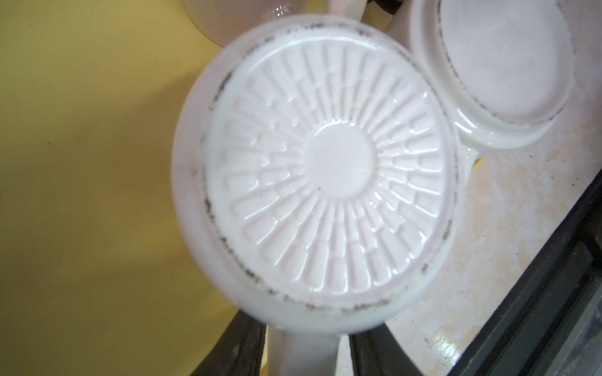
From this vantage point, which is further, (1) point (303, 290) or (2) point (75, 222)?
(2) point (75, 222)

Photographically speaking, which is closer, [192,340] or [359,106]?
[359,106]

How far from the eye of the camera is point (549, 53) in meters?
0.089

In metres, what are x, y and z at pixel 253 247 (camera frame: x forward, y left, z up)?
(0.051, 0.012, -0.015)

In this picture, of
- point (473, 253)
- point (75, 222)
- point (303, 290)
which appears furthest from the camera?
point (473, 253)

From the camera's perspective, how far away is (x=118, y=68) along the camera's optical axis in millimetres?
126

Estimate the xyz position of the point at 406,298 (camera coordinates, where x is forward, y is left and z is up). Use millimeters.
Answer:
(57, -27, -30)

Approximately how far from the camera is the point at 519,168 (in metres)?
0.189

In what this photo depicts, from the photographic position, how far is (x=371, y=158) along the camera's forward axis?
0.061 metres

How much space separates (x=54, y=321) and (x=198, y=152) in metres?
0.140

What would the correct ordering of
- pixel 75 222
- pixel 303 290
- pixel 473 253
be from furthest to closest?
pixel 473 253, pixel 75 222, pixel 303 290

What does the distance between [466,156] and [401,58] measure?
0.051 metres

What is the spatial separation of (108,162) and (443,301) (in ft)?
0.793

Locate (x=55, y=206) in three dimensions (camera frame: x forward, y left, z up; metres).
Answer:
(0.113, 0.134, -0.014)

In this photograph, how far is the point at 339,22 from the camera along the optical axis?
61 mm

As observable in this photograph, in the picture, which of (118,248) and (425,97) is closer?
(425,97)

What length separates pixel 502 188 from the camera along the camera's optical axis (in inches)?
7.19

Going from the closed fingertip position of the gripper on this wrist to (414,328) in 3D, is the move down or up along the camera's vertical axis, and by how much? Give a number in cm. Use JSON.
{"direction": "down", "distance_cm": 5.1}

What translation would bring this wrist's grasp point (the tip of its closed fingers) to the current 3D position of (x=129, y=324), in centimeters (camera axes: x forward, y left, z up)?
(2.1, 9.5, -2.4)

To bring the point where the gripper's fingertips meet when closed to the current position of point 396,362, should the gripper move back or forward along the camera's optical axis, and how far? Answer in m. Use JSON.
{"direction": "back", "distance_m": 0.035}

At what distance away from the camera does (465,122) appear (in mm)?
80

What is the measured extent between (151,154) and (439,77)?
15.1cm

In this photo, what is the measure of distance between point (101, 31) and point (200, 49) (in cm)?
5.6

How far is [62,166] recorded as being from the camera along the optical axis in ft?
0.379

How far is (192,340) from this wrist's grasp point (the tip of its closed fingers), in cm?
7.8

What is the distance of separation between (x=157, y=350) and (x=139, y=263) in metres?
0.046

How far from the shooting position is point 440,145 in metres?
0.064
